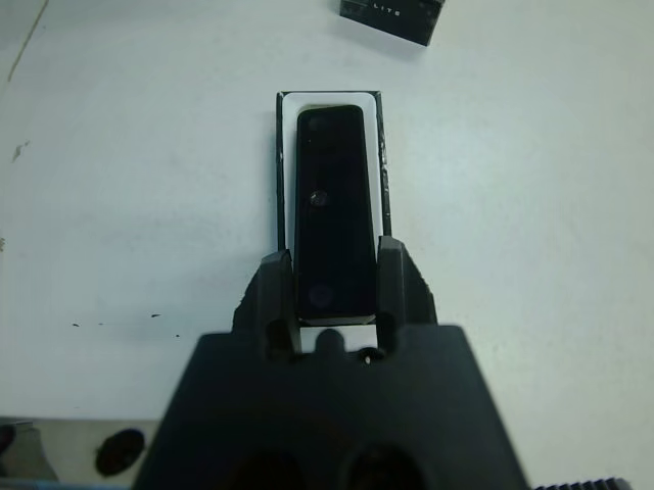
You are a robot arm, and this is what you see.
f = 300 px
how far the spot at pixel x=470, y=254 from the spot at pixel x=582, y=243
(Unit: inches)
2.3
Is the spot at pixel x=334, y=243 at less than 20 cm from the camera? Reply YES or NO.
YES
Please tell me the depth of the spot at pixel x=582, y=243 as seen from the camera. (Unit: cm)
15.4
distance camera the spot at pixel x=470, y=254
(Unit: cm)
15.1
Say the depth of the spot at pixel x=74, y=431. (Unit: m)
0.131
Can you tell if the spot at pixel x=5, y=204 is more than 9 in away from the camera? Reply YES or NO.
NO
